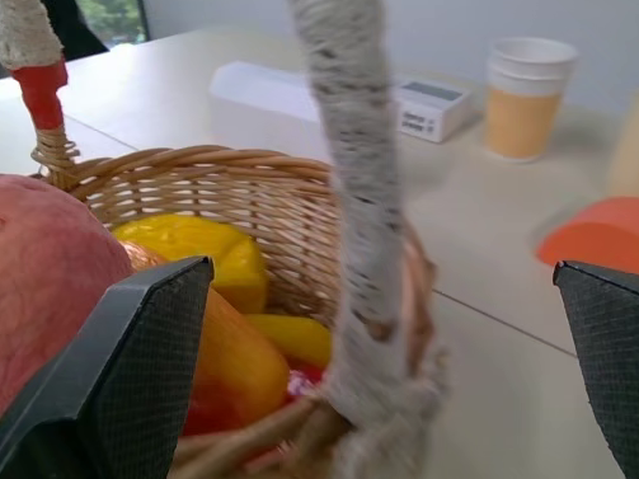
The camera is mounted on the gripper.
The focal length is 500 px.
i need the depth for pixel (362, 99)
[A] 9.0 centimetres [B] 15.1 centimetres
[A]
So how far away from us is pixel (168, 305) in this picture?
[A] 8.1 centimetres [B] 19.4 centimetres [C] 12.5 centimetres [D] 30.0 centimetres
[A]
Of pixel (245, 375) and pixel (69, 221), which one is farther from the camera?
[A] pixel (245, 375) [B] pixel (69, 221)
[A]
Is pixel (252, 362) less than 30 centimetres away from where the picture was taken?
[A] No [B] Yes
[B]
